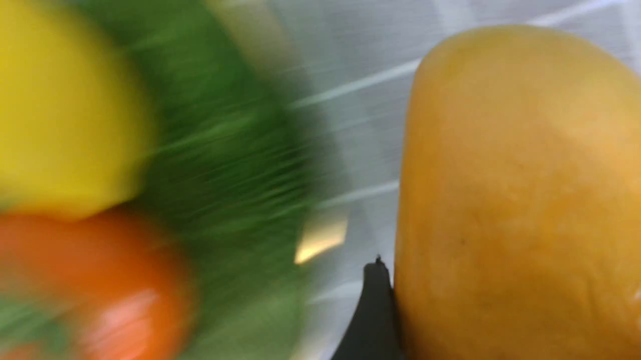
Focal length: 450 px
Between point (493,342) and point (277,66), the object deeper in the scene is point (277,66).
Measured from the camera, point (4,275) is 15.2 centimetres away.
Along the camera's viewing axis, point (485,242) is 8.4 centimetres out.
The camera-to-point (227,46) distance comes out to 17.5 centimetres.
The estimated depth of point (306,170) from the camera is 18.4 centimetres.
